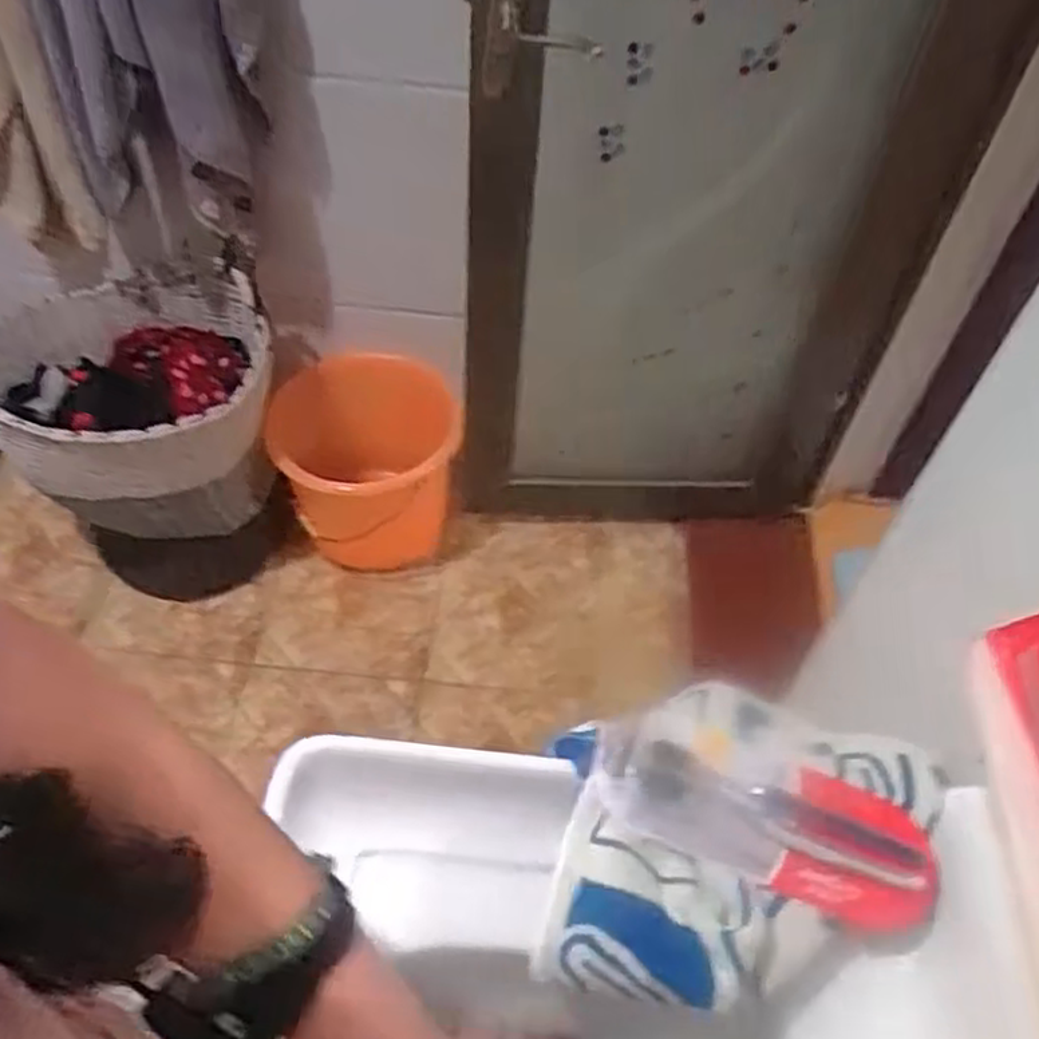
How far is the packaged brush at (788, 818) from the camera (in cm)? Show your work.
Edges: (598, 743), (938, 893)
Real size across the view ≈ 23.9 cm
Size in the image = √((938 − 598)² + (893 − 743)²) = 372 px
Focal length ≈ 900 px
Distance from the camera = focal length × real size / size in the image = 900 × 23.9 / 372 = 57.8 cm
